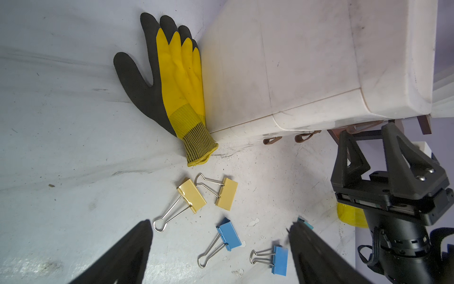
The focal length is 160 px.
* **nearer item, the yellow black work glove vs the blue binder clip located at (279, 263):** The yellow black work glove
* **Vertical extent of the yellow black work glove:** 3.5 centimeters
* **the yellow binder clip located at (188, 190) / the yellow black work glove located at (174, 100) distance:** 13.4 centimeters
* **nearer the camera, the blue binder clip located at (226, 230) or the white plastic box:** The white plastic box
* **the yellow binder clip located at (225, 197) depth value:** 30.0 centimeters
